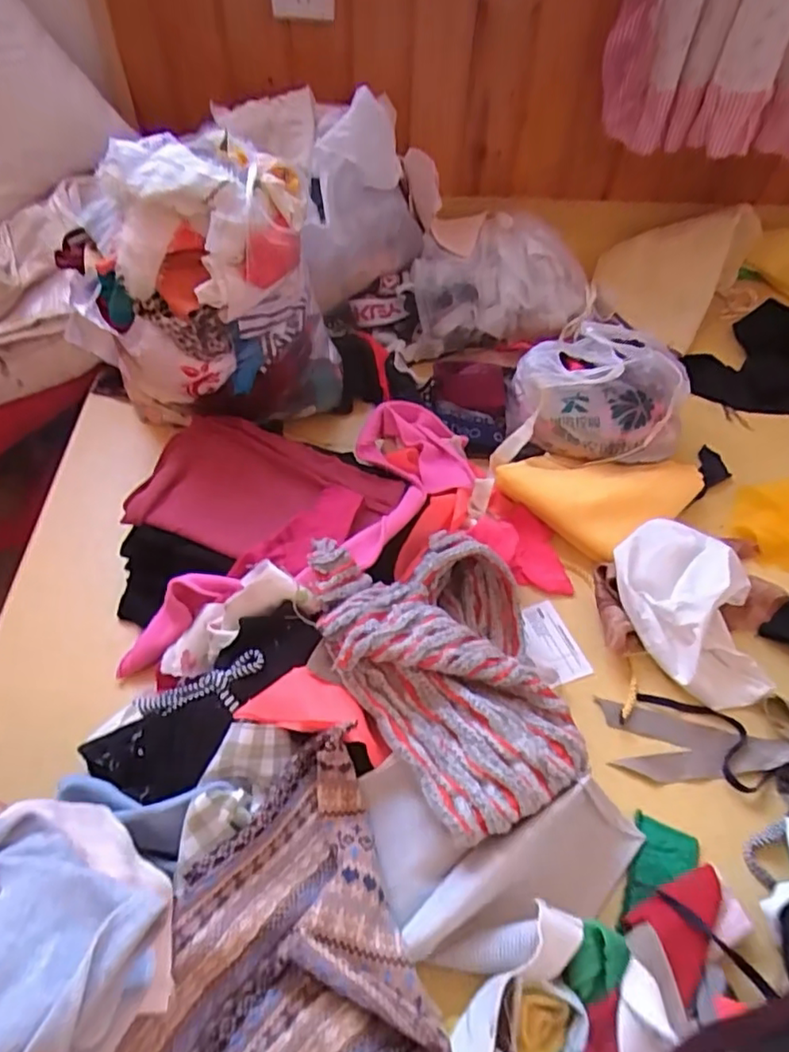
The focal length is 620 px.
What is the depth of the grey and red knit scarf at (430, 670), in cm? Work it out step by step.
Endpoints: (343, 548), (471, 845)
Actual span: about 30.1 cm
Span in the image = sqrt((471 - 343)^2 + (845 - 548)^2) = 323 px
Depth = focal length * actual span / span in the image = 620 * 30.1 / 323 = 57.8 cm
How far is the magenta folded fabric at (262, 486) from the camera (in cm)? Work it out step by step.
Endpoints: (167, 444), (386, 515)
Actual span: about 25.7 cm
Span in the image = sqrt((386 - 167)^2 + (515 - 444)^2) = 230 px
Depth = focal length * actual span / span in the image = 620 * 25.7 / 230 = 69.3 cm
